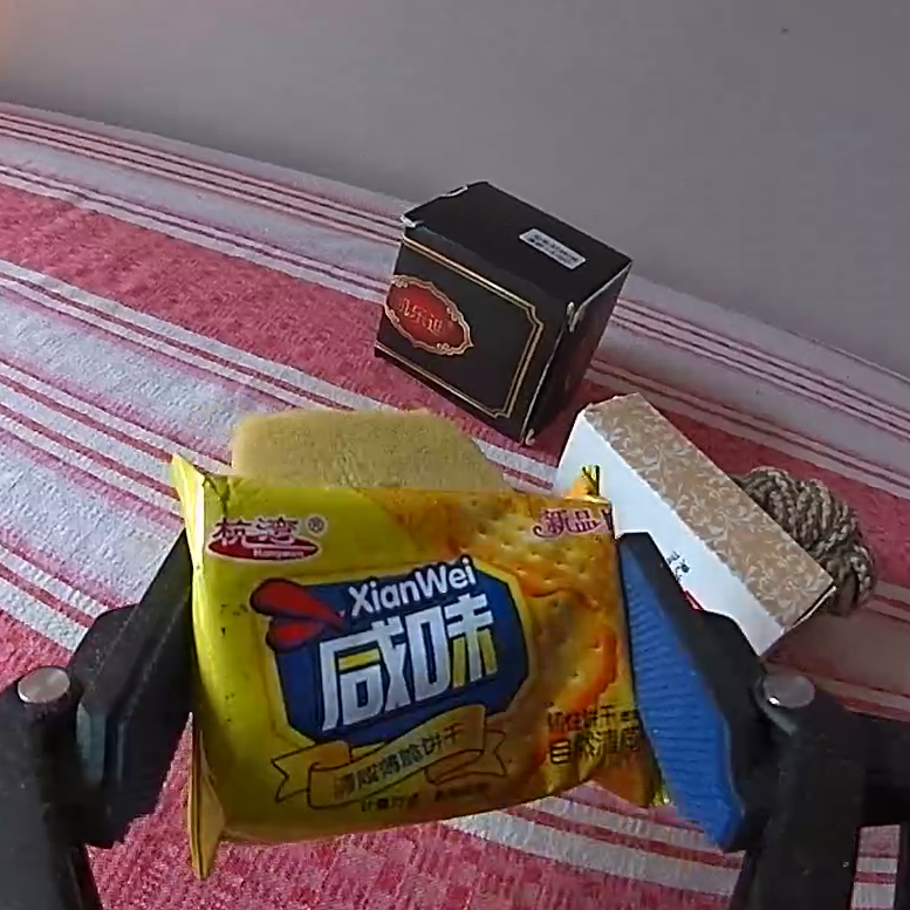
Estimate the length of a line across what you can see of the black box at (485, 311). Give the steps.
Physical span ≈ 6.6 cm
Edge pixels: (443, 392), (538, 211)
Apparent span = √((538 - 443)² + (392 - 211)²) = 204 px
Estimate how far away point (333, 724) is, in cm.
8.8
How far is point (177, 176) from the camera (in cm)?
33.2
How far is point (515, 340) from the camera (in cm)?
21.0
